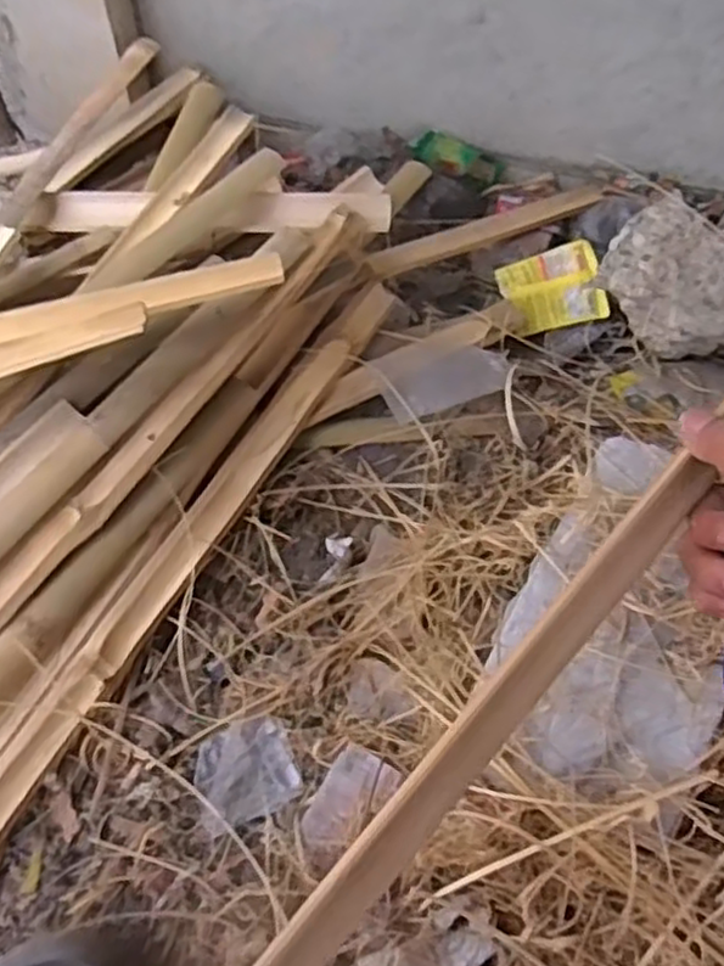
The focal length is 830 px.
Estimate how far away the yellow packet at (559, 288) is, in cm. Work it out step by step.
Endpoints: (499, 294), (597, 260)
Physical size ≈ 12.8 cm
Size in pixels = √((597 − 499)² + (294 − 260)²) = 104 px
Depth = focal length × physical size / size in pixels = 830 × 12.8 / 104 = 102.2 cm
